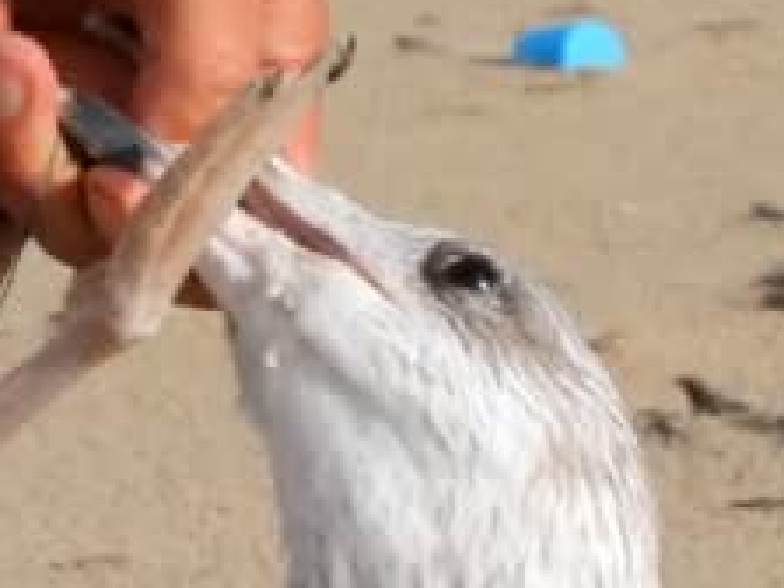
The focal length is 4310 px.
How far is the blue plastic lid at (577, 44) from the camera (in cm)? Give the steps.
Edge pixels: (510, 50), (627, 45)
Physical span ≈ 16.7 cm
Apparent span = √((627 - 510)² + (50 - 45)²) = 117 px
Distance from the camera = focal length · physical span / apparent span = 4310 · 16.7 / 117 = 615.2 cm
